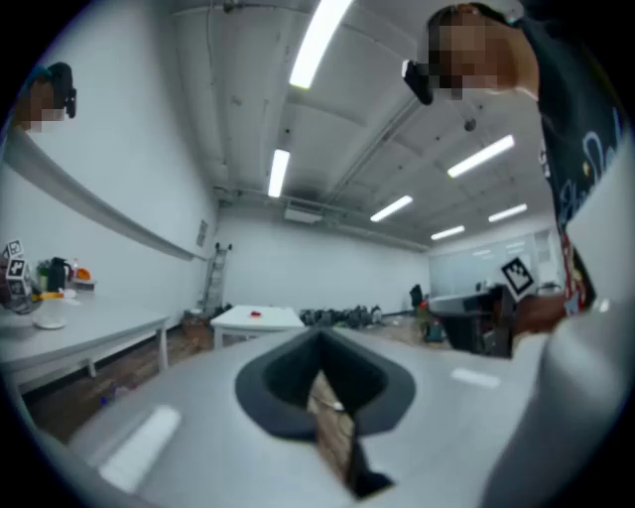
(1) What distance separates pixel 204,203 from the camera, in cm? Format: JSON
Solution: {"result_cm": 268}
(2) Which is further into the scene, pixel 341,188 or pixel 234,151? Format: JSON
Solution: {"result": "pixel 341,188"}
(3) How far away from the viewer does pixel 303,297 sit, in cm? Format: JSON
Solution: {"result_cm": 405}
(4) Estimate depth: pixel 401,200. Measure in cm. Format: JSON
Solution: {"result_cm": 295}
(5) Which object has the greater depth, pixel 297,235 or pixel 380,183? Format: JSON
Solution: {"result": "pixel 297,235"}
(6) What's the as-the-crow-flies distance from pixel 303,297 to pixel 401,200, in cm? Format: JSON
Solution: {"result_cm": 345}
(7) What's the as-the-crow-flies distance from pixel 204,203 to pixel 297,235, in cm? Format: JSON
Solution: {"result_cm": 255}
